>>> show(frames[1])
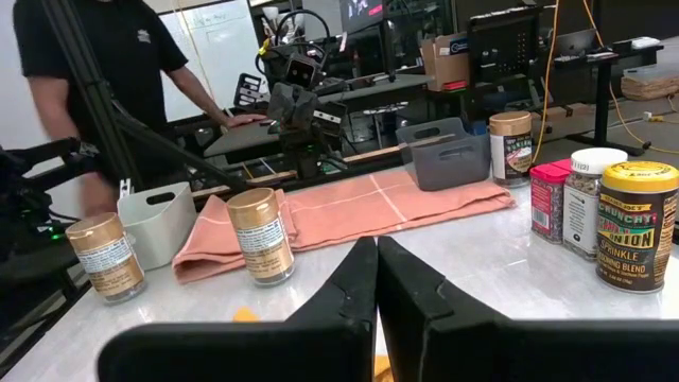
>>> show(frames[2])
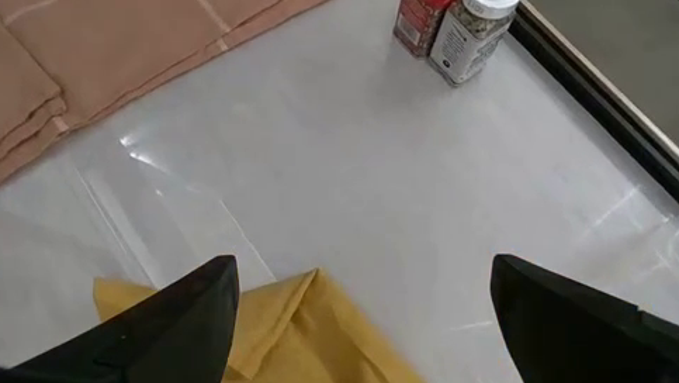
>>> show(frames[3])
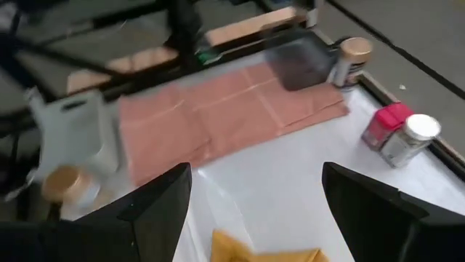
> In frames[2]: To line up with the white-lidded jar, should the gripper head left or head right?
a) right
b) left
a) right
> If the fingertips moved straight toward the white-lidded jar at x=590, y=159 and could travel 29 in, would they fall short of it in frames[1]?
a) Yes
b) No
b) No
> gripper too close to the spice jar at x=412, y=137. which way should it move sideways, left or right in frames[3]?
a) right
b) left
b) left
